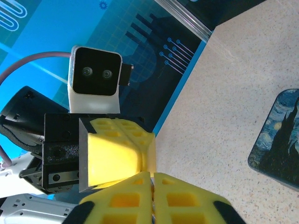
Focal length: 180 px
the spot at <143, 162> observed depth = 10.6 centimeters.
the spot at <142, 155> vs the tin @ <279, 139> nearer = The spot at <142, 155>.
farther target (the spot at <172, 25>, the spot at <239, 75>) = The spot at <172, 25>.
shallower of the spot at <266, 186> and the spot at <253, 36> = The spot at <266, 186>.
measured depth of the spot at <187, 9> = 77.9 centimeters.
